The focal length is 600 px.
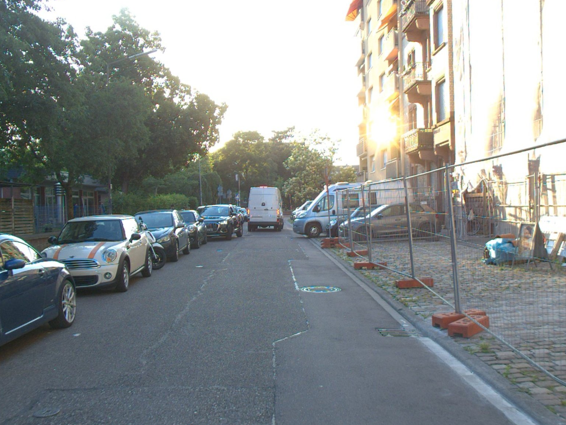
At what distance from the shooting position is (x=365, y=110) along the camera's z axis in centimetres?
5274

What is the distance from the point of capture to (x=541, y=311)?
26.9ft

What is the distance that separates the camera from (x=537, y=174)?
18402mm

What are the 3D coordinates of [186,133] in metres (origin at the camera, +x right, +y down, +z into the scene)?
(-6.09, -4.74, 37.66)

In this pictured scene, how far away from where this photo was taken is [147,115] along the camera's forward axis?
95.0 feet

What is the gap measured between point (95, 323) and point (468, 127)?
17.1 metres

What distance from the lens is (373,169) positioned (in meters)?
51.7

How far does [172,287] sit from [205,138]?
28.8 metres

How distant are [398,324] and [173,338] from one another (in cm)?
307

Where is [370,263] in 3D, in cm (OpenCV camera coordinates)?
(214, 118, 1461)

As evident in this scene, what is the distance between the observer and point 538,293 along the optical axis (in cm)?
963

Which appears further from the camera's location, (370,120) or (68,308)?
(370,120)

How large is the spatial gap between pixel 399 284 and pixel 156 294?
4463 millimetres

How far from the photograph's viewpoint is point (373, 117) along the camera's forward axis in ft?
162

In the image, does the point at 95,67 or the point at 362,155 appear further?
the point at 362,155

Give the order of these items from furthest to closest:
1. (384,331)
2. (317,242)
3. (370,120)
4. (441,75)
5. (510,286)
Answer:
(370,120), (441,75), (317,242), (510,286), (384,331)

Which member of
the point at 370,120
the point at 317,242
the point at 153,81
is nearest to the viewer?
the point at 317,242

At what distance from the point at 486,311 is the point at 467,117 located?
15469 millimetres

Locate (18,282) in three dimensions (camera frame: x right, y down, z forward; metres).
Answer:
(-2.88, 0.73, 6.53)

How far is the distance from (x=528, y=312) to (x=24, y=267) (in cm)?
651

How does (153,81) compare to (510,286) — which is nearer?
(510,286)

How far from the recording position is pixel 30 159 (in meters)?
23.1

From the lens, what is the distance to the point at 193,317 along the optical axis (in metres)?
8.54
